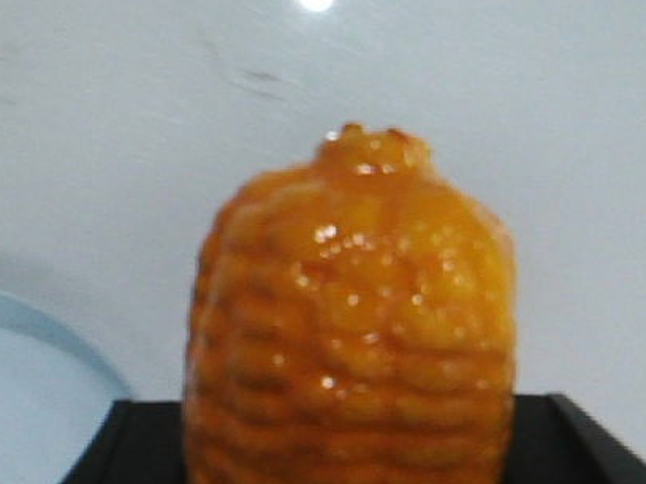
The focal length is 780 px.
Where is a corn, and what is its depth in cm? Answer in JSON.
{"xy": [352, 358], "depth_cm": 8.3}
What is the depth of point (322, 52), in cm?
27.9
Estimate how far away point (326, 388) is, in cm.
8.3
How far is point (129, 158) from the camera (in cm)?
27.3
